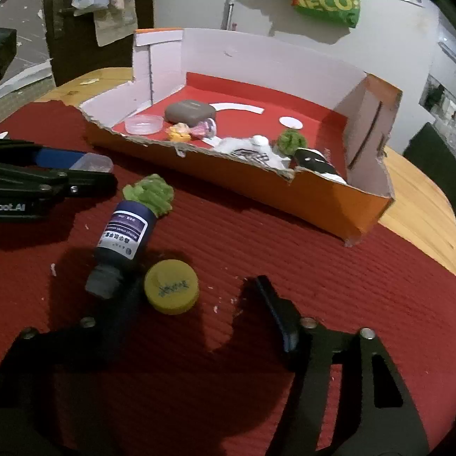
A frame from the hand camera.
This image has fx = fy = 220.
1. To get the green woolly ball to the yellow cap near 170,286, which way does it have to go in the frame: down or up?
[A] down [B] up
A
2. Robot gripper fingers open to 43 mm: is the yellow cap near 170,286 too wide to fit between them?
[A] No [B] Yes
A
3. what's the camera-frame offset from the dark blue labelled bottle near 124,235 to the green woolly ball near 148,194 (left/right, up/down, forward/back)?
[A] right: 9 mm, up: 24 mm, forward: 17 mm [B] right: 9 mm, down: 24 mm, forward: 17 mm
A
